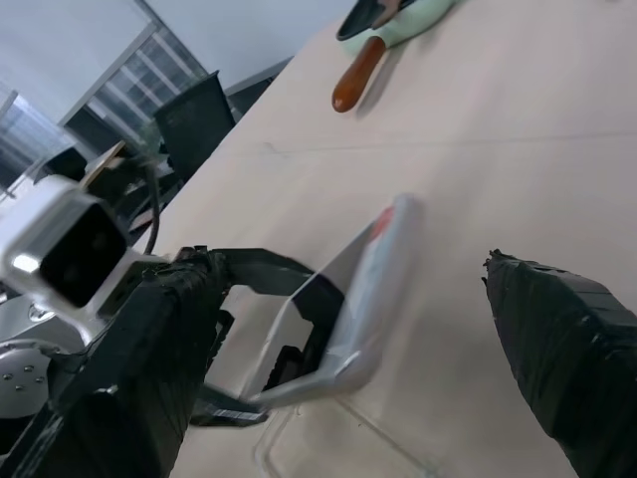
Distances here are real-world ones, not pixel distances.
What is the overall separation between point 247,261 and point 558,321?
0.151m

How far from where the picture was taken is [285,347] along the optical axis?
0.540 ft

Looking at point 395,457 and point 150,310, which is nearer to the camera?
point 150,310

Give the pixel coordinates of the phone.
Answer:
(362, 289)

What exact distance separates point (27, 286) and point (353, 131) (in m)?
0.335

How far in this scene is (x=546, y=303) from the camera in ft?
0.237

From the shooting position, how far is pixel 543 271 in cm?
8.0

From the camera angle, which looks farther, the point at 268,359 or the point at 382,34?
the point at 382,34

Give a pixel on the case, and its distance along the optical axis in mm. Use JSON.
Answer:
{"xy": [328, 449], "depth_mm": 212}

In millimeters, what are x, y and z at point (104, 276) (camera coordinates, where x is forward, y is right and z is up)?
(178, -96, -17)

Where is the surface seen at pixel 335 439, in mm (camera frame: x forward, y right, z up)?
(213, 12, -110)

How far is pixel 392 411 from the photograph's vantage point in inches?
8.02

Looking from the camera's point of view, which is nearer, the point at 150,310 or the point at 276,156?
the point at 150,310

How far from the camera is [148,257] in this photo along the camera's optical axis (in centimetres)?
20.2

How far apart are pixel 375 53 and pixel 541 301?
44.8cm

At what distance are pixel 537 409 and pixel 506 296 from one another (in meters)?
0.024

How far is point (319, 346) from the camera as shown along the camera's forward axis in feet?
0.538

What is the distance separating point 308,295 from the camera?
17.1cm

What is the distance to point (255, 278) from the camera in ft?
0.668
